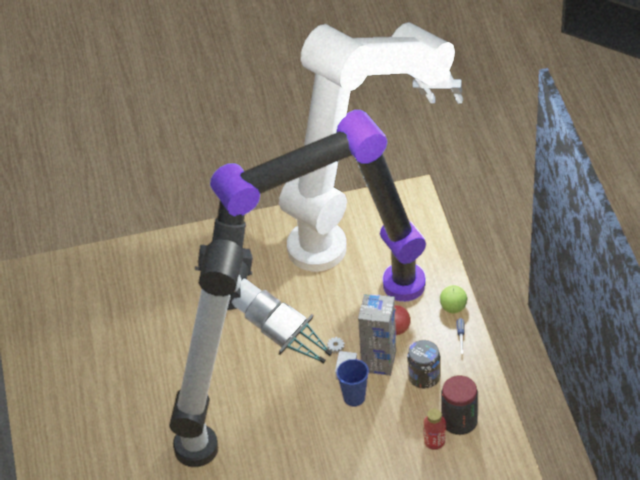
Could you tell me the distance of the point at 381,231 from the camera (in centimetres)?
404.5

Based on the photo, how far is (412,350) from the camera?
12.860 ft

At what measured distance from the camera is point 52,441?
3.926 m

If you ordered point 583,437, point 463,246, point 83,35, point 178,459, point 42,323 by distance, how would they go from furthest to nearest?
point 83,35
point 463,246
point 583,437
point 42,323
point 178,459

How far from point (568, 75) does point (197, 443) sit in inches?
86.83

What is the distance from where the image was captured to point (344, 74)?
3.852 metres

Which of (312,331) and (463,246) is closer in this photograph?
(312,331)

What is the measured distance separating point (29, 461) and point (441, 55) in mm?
1320

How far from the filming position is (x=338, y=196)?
13.429 feet

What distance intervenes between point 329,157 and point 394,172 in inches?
61.87

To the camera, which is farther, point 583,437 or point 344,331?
point 583,437

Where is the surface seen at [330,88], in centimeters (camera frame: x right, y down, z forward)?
(2.3, -33.7, 390.7)

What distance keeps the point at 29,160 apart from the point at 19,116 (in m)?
0.204

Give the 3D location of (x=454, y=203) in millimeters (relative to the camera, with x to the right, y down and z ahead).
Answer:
(397, -108, 5175)

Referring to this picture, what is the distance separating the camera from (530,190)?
5.193 meters

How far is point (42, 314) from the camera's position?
4175 mm

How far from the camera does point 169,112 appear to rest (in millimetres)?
5501
